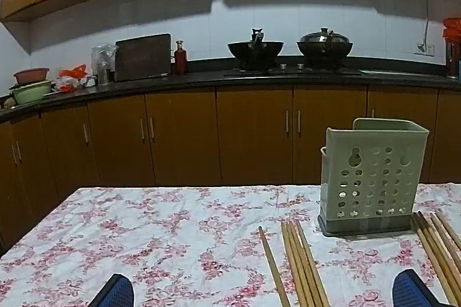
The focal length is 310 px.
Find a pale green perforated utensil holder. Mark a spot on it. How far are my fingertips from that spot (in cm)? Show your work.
Where the fingertips would meet: pixel (263, 266), depth: about 13.1 cm
Pale green perforated utensil holder: pixel (370, 164), depth: about 36.9 cm
Ahead = object depth - fingertip depth = 36.9 - 13.1 = 23.8 cm
Right of the fingertips: about 13.1 cm
Down from the fingertips: about -6.1 cm
Total distance = sqrt(ahead^2 + right^2 + down^2) = sqrt(23.8^2 + 13.1^2 + (-6.1)^2) = 27.8 cm
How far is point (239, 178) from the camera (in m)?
1.676
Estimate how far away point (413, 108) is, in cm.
150.4
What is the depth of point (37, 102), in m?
1.528
